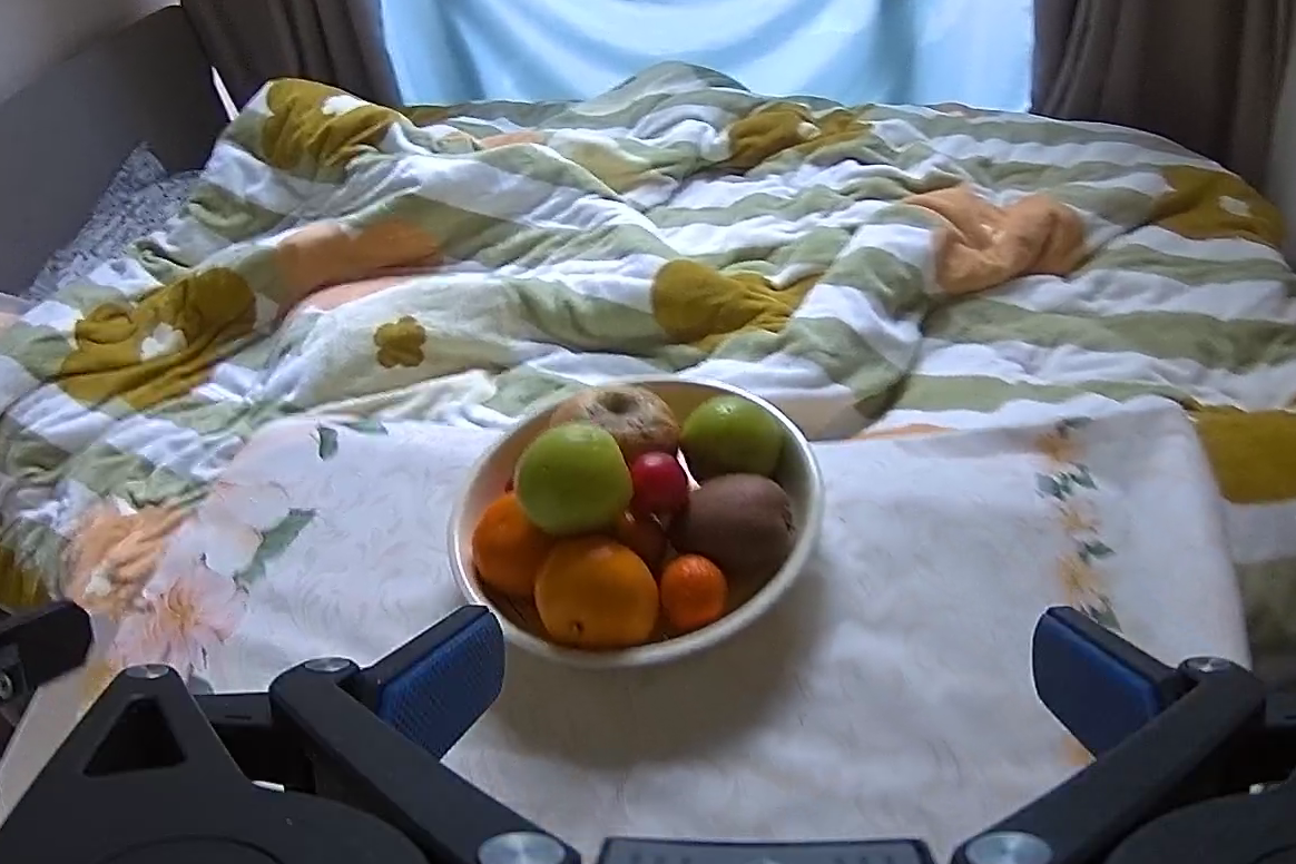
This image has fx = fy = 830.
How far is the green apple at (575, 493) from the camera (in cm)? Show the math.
Actual size ≈ 5.1 cm
Edge pixels: (558, 425), (585, 532)
Apparent size = √((585 − 558)² + (532 − 425)²) = 110 px
Distance = focal length × actual size ÷ apparent size = 830 × 5.1 ÷ 110 = 38.5 cm
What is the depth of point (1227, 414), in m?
0.640
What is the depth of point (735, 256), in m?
0.992
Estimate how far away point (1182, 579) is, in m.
0.384
